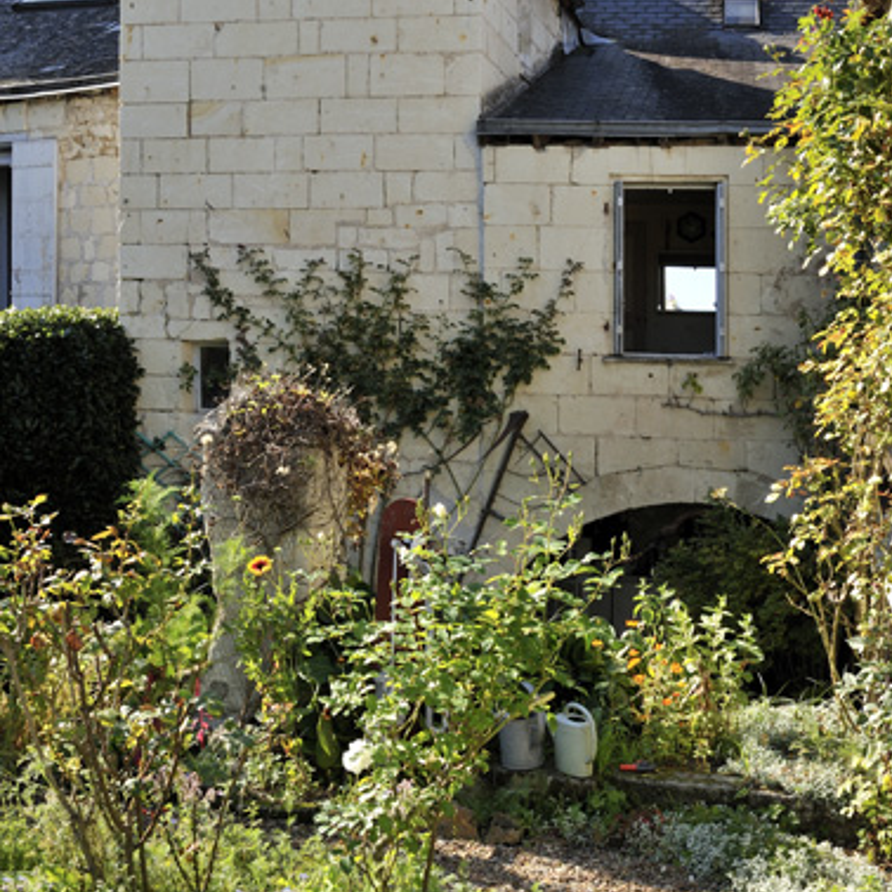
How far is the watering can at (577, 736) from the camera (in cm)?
525.0
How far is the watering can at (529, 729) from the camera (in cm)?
533.6
